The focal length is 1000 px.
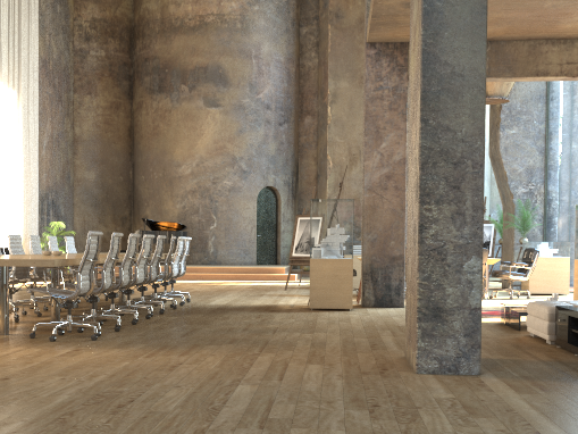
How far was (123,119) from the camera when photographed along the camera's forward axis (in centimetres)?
2997

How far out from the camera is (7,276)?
962cm

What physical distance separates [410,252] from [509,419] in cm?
267

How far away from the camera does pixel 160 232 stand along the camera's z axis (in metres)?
27.0

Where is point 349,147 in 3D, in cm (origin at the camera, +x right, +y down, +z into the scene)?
(128, -148, 2177)

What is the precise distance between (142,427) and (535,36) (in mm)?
11170

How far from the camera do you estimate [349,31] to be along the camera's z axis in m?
21.8

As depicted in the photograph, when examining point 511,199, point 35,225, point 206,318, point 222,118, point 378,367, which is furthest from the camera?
point 222,118

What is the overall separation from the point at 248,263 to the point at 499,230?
8.19 metres

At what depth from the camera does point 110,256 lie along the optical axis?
10.1m

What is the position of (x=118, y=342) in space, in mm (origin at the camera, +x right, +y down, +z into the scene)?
(-1558, 1147, 8997)

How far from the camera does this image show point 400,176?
48.5 ft

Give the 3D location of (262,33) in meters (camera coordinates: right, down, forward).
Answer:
(-0.77, -5.20, 28.95)

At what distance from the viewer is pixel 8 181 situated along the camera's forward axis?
2252 centimetres

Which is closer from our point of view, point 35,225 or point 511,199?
point 511,199

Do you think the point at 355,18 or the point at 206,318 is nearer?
the point at 206,318

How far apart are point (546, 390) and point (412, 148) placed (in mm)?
2225

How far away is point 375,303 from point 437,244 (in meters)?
7.74

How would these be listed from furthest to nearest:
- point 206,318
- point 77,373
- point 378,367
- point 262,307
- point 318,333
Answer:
point 262,307 > point 206,318 > point 318,333 > point 378,367 > point 77,373

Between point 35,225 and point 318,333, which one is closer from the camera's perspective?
point 318,333

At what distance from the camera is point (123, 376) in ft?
21.8

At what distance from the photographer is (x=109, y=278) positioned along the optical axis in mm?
10426

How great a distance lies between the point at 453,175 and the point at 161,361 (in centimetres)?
257
